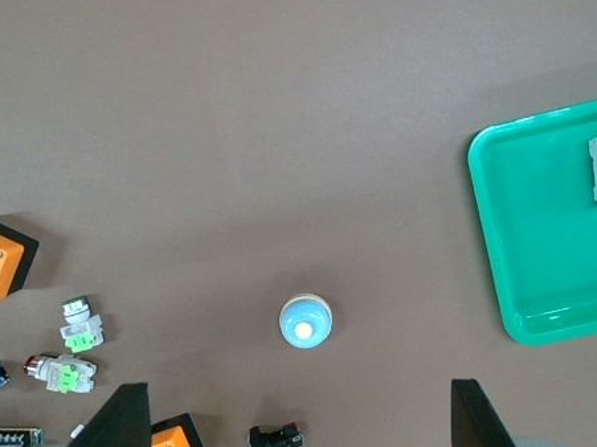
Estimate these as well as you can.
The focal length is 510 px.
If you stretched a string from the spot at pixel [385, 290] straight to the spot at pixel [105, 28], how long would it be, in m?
Just about 0.458 meters.
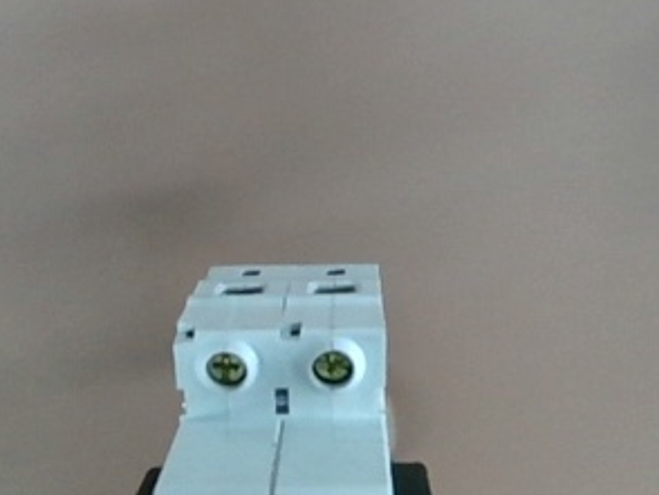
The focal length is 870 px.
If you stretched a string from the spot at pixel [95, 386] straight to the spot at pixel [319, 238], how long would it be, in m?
Just about 0.126 meters.
